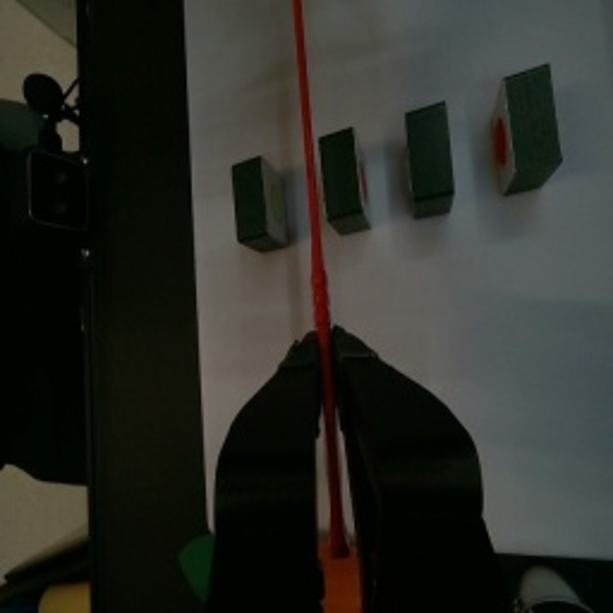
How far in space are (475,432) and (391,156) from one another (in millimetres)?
138

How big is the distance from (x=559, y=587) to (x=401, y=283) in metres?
0.145

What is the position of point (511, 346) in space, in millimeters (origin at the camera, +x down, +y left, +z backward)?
(17, -116, -214)

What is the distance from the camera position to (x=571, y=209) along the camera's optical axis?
209 millimetres

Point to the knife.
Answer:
(307,168)

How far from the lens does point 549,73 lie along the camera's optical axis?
0.183 meters

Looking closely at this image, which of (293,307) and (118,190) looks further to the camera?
(118,190)

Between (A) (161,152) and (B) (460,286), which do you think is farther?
(A) (161,152)

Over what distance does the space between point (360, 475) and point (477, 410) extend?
137mm

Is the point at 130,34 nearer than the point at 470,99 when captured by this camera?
No

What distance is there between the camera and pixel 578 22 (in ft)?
0.702

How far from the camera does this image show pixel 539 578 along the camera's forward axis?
0.637ft

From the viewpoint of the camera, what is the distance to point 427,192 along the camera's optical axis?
194 millimetres

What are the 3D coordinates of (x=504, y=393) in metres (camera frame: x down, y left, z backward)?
(0.038, -0.112, -0.214)

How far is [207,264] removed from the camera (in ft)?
0.936

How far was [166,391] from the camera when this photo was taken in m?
0.292

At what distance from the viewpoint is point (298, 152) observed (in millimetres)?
267

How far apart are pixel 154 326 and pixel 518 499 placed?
26.7cm
